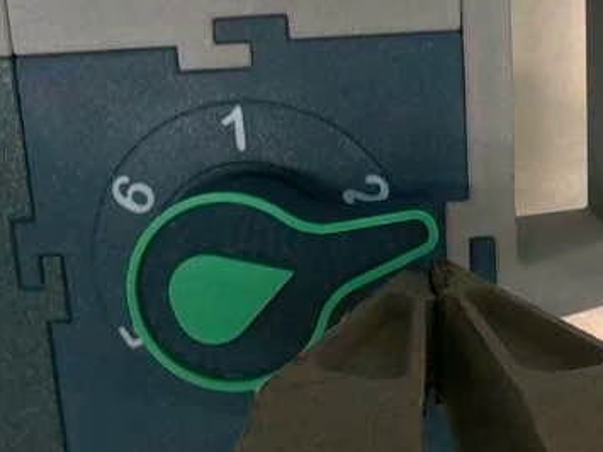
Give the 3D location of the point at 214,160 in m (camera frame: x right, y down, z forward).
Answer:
(-0.018, -0.015, 0.162)

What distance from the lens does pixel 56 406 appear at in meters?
0.183

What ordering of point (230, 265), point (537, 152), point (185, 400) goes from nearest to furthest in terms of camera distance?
point (230, 265), point (185, 400), point (537, 152)

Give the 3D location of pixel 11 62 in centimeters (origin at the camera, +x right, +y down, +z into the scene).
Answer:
(-6.3, -3.6, 16.4)

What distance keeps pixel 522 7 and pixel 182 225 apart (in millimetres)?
141

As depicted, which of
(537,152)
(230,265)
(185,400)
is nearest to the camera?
(230,265)

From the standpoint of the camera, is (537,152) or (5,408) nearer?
(5,408)

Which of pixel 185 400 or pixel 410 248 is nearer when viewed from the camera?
pixel 410 248

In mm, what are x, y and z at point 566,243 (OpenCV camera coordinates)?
(61, 4, 160)

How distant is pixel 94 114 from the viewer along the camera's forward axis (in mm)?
164

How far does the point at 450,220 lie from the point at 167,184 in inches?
2.50

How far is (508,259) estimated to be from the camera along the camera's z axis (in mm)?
158

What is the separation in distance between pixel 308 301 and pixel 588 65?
86 mm

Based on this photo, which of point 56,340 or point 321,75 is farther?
point 56,340

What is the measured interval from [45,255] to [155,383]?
39 millimetres

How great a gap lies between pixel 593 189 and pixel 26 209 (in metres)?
0.131

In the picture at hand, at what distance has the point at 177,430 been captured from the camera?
18.0 cm

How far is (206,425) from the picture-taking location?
0.584ft

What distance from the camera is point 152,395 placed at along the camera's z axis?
178 mm

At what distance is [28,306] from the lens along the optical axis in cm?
17.8

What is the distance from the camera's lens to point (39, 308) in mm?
177

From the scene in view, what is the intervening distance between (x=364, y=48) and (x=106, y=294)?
0.081m

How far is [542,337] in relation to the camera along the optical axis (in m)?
0.091
